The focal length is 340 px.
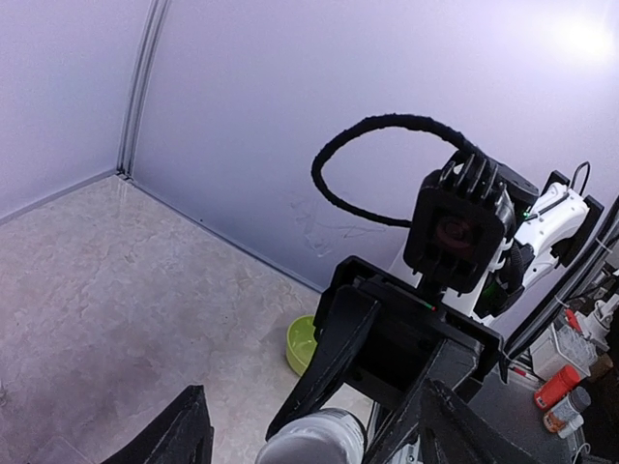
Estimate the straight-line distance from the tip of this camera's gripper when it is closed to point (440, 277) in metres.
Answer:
0.07

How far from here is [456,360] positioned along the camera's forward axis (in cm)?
13.3

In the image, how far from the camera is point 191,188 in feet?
2.48

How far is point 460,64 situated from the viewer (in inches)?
19.26

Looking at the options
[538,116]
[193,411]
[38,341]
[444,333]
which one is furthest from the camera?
[538,116]

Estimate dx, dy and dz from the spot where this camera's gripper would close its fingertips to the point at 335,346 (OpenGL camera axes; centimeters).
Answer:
(0.9, 0.3, -4.5)

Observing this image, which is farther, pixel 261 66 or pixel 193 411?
pixel 261 66

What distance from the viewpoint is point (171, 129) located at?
71.1cm

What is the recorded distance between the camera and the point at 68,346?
1.165 ft

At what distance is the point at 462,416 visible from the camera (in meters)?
0.07

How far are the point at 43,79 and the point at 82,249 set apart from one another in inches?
12.52

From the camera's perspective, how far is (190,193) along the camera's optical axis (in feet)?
2.50

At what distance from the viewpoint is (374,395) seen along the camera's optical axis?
17.6 centimetres

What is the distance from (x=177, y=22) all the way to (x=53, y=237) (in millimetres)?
503

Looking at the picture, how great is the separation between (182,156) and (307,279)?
397 millimetres

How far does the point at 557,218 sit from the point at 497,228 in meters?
0.30

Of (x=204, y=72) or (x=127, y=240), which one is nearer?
(x=127, y=240)

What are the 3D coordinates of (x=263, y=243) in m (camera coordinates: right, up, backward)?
(-0.104, -0.023, -0.752)

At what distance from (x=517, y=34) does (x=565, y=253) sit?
366mm

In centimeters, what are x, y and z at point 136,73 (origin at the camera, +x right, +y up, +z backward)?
(-39.3, 35.9, -64.9)

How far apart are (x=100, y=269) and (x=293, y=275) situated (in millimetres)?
399

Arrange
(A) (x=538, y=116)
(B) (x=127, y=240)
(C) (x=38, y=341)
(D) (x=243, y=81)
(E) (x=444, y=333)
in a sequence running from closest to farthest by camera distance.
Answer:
(E) (x=444, y=333)
(C) (x=38, y=341)
(A) (x=538, y=116)
(B) (x=127, y=240)
(D) (x=243, y=81)

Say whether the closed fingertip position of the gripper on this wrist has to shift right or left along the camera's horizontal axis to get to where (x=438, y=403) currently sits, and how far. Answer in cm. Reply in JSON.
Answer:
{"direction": "right", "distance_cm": 3.3}

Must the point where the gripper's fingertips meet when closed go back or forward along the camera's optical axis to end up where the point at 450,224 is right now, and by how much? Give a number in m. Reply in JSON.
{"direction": "forward", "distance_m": 0.022}

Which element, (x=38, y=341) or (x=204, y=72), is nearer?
(x=38, y=341)

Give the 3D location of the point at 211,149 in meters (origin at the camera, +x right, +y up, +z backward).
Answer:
(-0.213, 0.179, -0.701)

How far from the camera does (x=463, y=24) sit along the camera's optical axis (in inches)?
18.06
